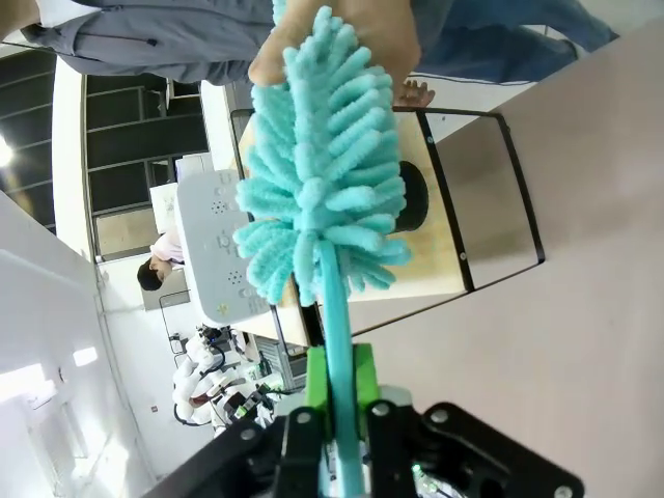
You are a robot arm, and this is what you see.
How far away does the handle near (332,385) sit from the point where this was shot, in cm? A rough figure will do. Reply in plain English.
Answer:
The handle near (332,385) lies at roughly 12 centimeters from the camera.
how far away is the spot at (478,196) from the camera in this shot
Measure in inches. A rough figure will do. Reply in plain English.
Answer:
From where the picture was taken, the spot at (478,196) is about 21 inches away.
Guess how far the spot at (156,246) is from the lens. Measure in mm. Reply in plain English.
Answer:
In camera coordinates, the spot at (156,246) has a depth of 2426 millimeters.
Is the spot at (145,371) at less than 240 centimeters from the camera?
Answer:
no
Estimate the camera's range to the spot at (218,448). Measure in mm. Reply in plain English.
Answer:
From the lens, the spot at (218,448) is about 90 millimeters away.
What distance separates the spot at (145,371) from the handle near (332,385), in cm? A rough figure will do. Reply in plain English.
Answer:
Straight-line distance, the spot at (145,371) to the handle near (332,385): 653 centimeters.
